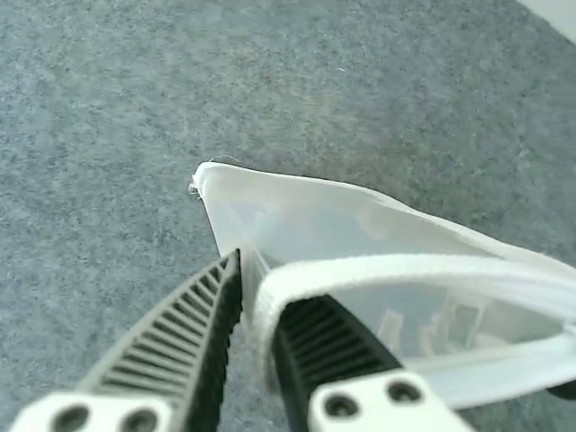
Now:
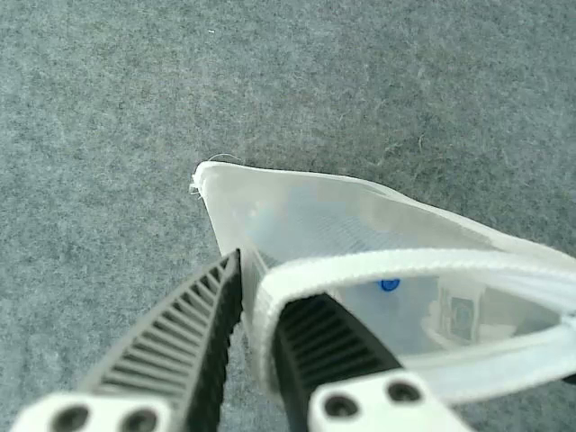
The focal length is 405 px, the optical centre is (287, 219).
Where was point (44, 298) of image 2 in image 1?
[126, 272]
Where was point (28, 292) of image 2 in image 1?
[112, 263]
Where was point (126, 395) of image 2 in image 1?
on the gripper
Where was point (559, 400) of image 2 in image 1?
out of view
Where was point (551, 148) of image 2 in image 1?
out of view
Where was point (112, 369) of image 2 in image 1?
on the gripper
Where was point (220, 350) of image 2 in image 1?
on the gripper
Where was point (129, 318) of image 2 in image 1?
hidden
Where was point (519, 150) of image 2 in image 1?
out of view
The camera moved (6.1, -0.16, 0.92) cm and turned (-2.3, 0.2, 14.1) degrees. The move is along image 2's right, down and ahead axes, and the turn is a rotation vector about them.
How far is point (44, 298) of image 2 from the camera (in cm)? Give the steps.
In image 1: (126, 272)
Lens distortion: small
Corrected for the turn = (126, 272) rotated by (2.3, -0.2, -14.1) degrees = (141, 293)
Shift in x = 141 - 44 = 97 px
Pixels from centre = 141 - 287 = -146 px
Depth = (focal length * move right - pixels from centre * move ahead) / shift = (405 * 6.1 - (-146) * 0.92) / 97 = (2470.5 - (-134.32)) / 97 = 2604.82 / 97 = 26.9 cm
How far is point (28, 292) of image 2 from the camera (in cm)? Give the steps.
In image 1: (112, 263)
Lens distortion: small
Corrected for the turn = (112, 263) rotated by (2.3, -0.2, -14.1) degrees = (125, 288)
Shift in x = 125 - 28 = 97 px
Pixels from centre = 125 - 287 = -162 px
Depth = (focal length * move right - pixels from centre * move ahead) / shift = (405 * 6.1 - (-162) * 0.92) / 97 = (2470.5 - (-149.04)) / 97 = 2619.54 / 97 = 27.0 cm
